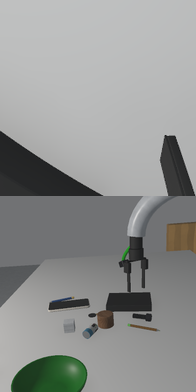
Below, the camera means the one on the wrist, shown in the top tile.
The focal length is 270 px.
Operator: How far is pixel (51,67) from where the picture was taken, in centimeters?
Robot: Estimated at 10.9 cm.
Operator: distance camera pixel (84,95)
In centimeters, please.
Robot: Maybe 11.6 cm.
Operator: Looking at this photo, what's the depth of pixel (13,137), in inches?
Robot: 5.3 in or so.
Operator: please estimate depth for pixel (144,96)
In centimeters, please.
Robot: Depth: 11.5 cm.
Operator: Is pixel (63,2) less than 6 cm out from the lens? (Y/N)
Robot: N
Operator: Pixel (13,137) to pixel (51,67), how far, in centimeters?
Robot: Just about 4.8 cm.
